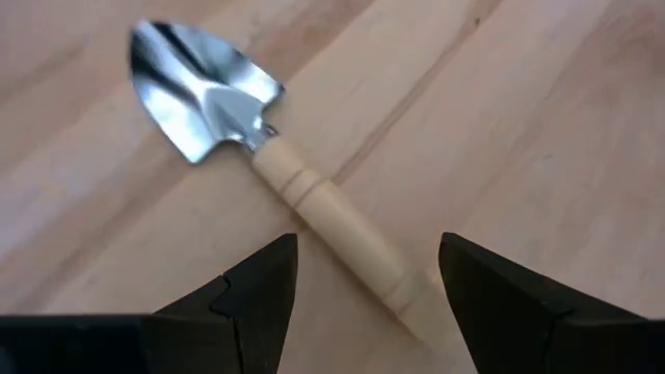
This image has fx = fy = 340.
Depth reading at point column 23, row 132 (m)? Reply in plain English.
0.122 m.
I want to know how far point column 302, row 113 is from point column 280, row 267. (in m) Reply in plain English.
Roughly 0.076 m.
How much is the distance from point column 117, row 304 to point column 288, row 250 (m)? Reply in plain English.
Close to 0.066 m.
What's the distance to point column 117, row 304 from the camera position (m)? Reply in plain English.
I'd estimate 0.110 m.
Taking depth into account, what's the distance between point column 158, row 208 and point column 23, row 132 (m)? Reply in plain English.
Around 0.057 m.
